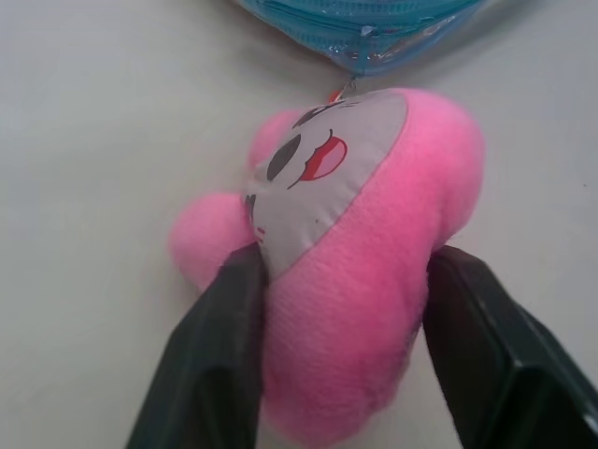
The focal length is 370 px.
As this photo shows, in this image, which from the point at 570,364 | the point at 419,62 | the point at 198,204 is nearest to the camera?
the point at 570,364

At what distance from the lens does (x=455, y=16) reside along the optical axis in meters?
0.17

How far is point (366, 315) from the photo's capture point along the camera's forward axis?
6.8 centimetres

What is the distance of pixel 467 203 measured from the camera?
0.08 meters

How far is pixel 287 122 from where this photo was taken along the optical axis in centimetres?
11.9

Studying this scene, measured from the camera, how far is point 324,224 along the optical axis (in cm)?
7.4

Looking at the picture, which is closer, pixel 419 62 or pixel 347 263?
pixel 347 263

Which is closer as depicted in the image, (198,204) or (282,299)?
(282,299)

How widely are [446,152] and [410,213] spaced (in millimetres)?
18

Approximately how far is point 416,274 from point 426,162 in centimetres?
2.3

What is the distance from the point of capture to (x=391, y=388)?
0.247ft

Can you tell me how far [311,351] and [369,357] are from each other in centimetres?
1.1

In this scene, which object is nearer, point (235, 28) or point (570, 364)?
point (570, 364)

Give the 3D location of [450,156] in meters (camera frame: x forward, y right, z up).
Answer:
(0.080, 0.033, 0.015)

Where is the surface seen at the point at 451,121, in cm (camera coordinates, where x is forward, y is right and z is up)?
(8.3, 3.5, 2.4)

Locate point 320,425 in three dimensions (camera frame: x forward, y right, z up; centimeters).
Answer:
(7.3, 0.4, -4.0)

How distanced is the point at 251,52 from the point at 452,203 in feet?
0.48

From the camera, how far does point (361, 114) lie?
88 millimetres

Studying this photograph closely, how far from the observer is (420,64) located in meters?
0.17

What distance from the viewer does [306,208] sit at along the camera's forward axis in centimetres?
7.9

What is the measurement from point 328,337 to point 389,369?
1.5 centimetres

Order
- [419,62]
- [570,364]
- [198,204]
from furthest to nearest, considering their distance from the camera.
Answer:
[419,62], [198,204], [570,364]
